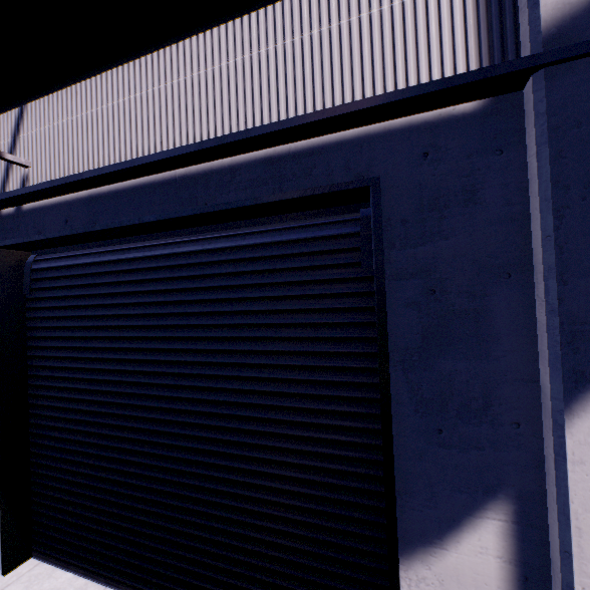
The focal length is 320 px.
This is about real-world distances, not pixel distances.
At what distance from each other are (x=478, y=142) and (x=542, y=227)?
2.51 ft

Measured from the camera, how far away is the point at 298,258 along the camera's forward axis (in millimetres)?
3131

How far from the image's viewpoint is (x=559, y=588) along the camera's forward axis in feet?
6.90

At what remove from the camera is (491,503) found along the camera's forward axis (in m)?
2.34

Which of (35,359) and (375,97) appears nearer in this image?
(375,97)

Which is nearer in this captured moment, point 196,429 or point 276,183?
point 276,183

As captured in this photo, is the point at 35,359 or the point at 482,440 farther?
the point at 35,359

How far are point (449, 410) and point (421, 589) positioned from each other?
1401 millimetres

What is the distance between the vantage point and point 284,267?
3180mm

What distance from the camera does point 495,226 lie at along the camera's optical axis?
232 cm

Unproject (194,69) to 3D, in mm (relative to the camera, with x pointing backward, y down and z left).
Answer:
(-3194, -2270, 1020)

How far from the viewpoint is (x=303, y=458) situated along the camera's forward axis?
10.2ft

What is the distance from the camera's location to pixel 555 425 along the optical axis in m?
2.07

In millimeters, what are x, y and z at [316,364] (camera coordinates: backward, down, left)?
(-3073, 665, -202)

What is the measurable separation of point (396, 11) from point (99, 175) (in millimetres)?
3105

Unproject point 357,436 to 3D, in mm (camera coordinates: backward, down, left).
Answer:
(-2944, 1291, -566)

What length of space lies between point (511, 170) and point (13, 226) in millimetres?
5596

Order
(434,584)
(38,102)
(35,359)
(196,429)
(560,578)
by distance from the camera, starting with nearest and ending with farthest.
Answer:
(560,578) → (434,584) → (196,429) → (38,102) → (35,359)

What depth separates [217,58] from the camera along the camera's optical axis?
3103mm

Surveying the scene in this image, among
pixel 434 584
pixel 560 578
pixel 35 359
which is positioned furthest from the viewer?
pixel 35 359

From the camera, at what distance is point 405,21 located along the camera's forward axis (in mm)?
2520

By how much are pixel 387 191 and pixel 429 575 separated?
2969 mm

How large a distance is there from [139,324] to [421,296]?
3.15 m
